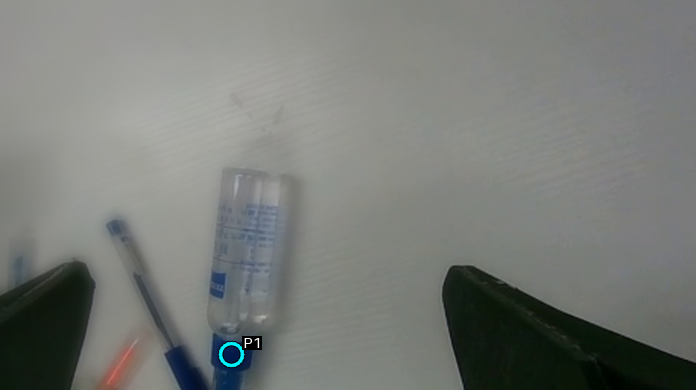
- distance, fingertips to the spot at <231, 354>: 0.179 m.
